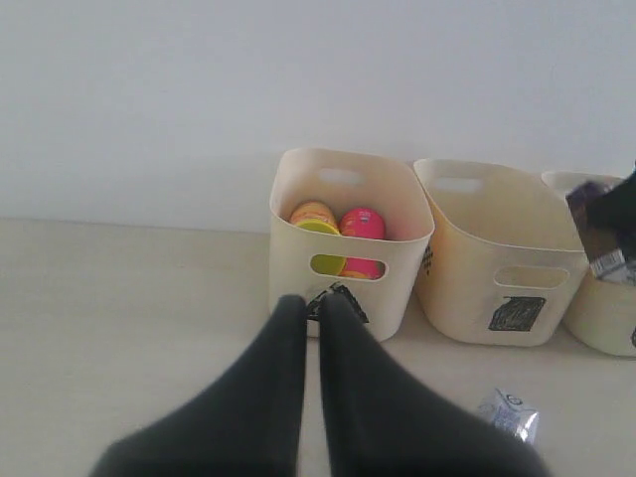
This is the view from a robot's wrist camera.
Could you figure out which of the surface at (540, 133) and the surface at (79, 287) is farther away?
The surface at (540, 133)
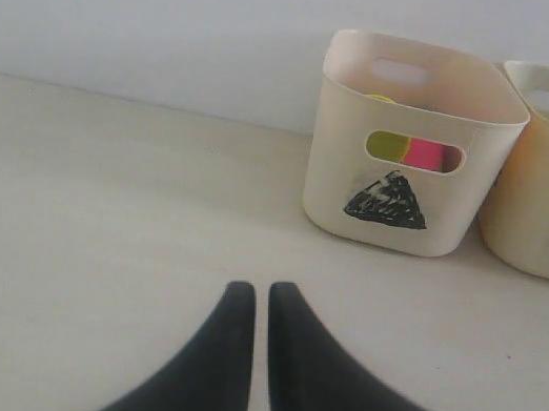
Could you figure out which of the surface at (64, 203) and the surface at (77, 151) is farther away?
The surface at (77, 151)
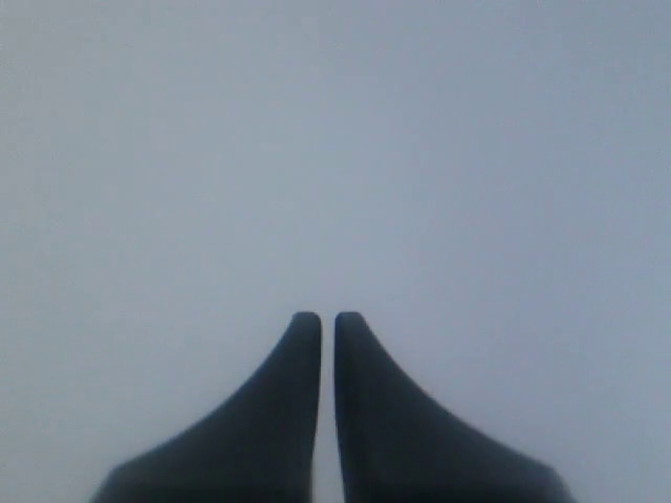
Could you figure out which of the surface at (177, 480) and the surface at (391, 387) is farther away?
The surface at (391, 387)
